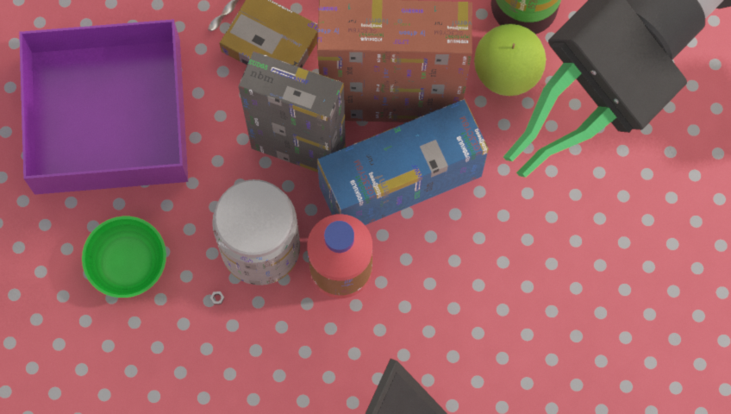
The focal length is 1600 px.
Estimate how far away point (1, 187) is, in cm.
174.7
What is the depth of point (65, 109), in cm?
176.9
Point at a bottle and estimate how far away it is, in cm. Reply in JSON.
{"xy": [340, 255], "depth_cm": 160.5}
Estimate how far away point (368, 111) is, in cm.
173.7
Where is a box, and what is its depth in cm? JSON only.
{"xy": [291, 111], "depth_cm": 158.4}
